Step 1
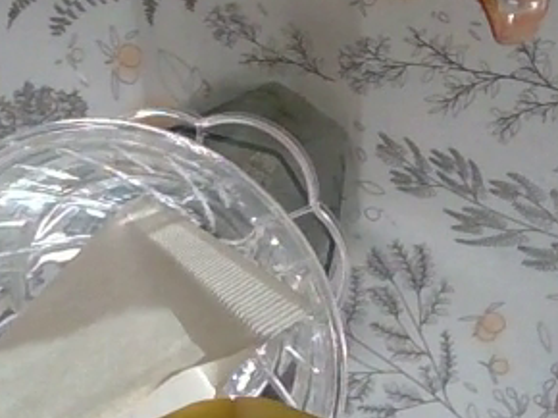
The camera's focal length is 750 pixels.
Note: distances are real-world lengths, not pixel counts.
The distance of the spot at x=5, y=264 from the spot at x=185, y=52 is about 0.16 meters.
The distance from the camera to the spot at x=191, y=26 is 0.32 meters.
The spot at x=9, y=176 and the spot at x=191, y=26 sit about 0.17 meters from each other.
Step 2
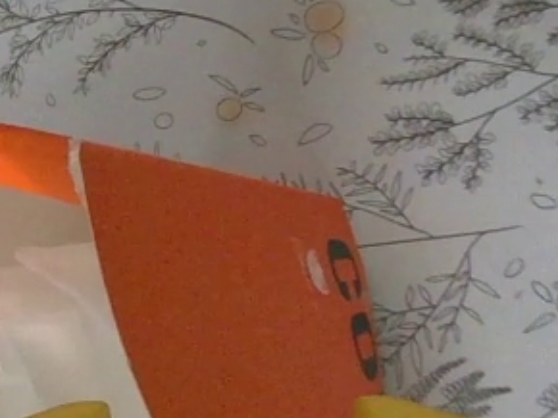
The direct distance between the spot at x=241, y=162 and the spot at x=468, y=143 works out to 0.07 meters.
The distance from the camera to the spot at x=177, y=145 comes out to 0.25 meters.
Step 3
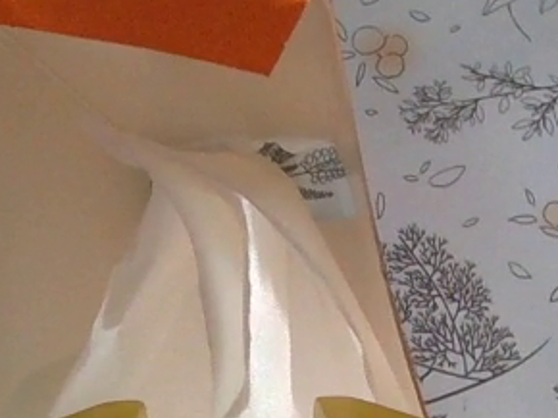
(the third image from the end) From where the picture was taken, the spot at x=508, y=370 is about 0.34 meters away.
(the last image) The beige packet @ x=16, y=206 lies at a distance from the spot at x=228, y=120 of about 0.06 meters.
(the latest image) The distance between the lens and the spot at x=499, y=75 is 0.22 meters.
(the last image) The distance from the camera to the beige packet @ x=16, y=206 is 0.20 meters.
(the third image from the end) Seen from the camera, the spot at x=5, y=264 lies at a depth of 0.18 meters.
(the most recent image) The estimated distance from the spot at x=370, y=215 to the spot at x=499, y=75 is 0.06 meters.
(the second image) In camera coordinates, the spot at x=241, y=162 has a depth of 0.24 meters.
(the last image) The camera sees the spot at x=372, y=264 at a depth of 0.21 meters.
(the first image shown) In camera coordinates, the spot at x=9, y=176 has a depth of 0.17 meters.
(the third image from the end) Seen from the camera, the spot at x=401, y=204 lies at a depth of 0.32 meters.
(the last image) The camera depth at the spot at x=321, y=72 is 0.21 meters.
